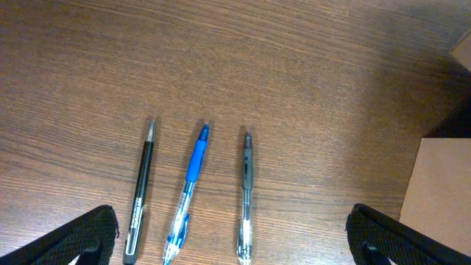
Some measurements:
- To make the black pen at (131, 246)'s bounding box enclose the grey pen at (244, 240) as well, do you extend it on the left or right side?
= right
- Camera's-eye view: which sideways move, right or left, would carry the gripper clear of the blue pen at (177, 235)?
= right
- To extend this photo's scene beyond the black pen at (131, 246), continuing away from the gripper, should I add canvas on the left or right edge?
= left
